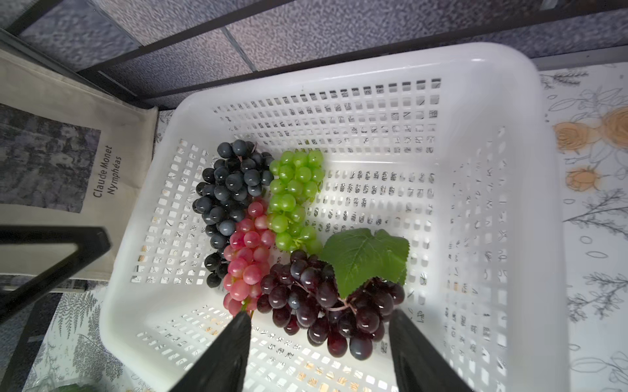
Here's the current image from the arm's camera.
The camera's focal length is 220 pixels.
The surface at (508, 307) sits 118 mm from the camera.
In camera coordinates, the surface at (188, 144) has a depth of 277 mm.
Between the surface at (286, 312) and the surface at (60, 372), the object deeper in the scene is the surface at (60, 372).
Of the surface at (427, 372) and the surface at (127, 190), the one farther from the camera is the surface at (127, 190).
